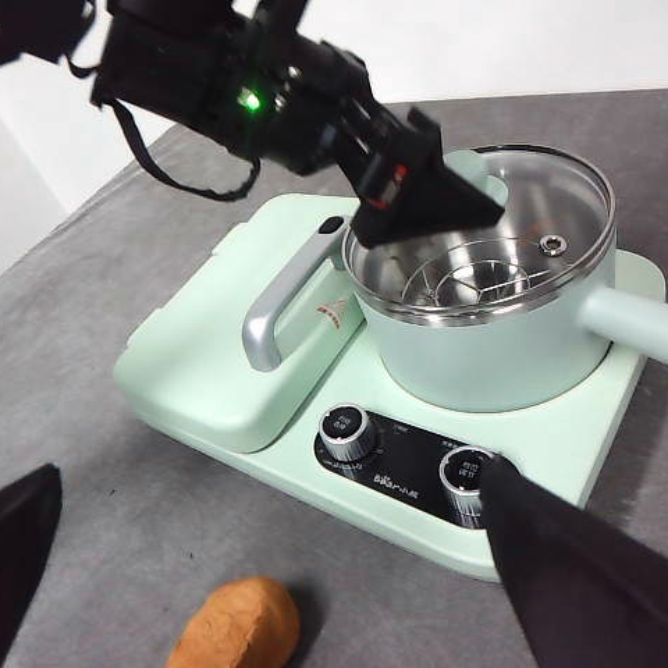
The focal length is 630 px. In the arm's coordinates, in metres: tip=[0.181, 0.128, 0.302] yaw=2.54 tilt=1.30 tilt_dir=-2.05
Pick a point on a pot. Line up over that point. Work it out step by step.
Pot: at (491, 319)
Spot straight below the gripper: below the image
Error right in the image ≈ 0.069 m
Error up in the image ≈ 0.191 m
Image right, in the arm's axes = (cos(yaw), sin(yaw)) = (cos(2.54), sin(2.54)) = (-0.824, 0.566)
Image up, in the arm's axes = (-sin(yaw), cos(yaw)) = (-0.566, -0.824)
Move = error right × image right + error up × image up = 0.069 × (-0.824, 0.566) + 0.191 × (-0.566, -0.824) = (-0.165, -0.118) m
Target = tip + move = (0.181, 0.128) + (-0.165, -0.118) = (0.016, 0.010) m
Distance to move = √((-0.165)² + (-0.118)²) = 0.203 m
Lined up before the move (within 0.02 m)? 0.203 ≥ 0.02, so no
